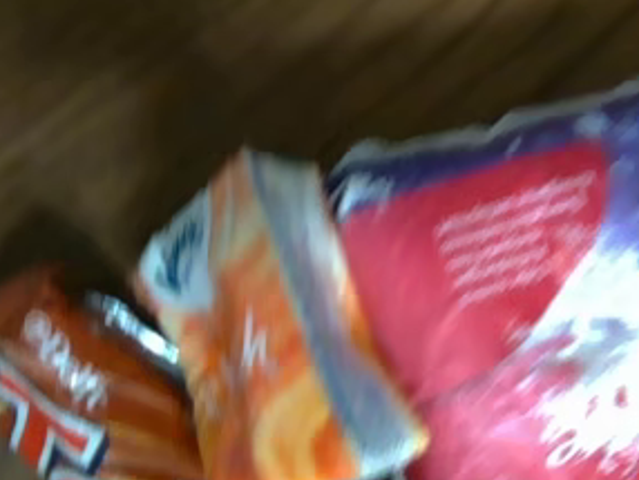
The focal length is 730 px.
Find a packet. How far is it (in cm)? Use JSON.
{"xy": [309, 427], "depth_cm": 15.0}
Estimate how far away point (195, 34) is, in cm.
20.4
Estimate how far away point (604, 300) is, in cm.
17.2
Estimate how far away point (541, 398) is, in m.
0.172
